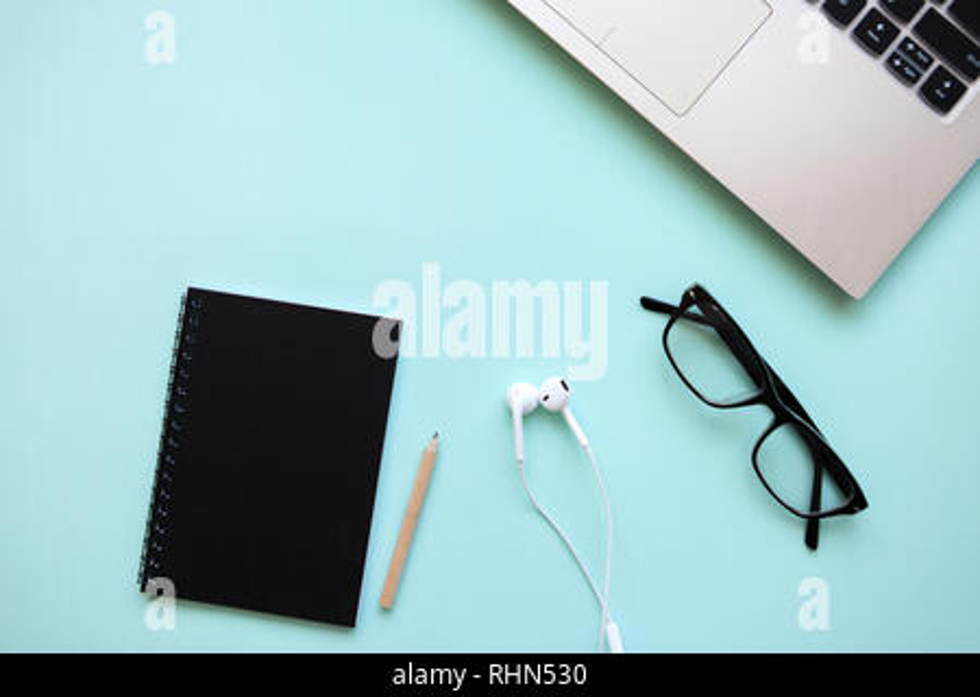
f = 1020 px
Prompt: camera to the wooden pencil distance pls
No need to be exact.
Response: 495 mm

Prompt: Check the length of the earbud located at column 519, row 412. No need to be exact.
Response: 38 mm

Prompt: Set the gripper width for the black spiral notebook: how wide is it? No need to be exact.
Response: 104 mm

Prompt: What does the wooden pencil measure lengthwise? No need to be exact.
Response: 88 mm

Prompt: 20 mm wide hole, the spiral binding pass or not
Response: yes

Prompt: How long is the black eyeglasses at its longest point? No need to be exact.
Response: 142 mm

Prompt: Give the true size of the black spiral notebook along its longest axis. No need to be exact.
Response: 147 mm

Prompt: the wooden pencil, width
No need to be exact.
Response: 8 mm

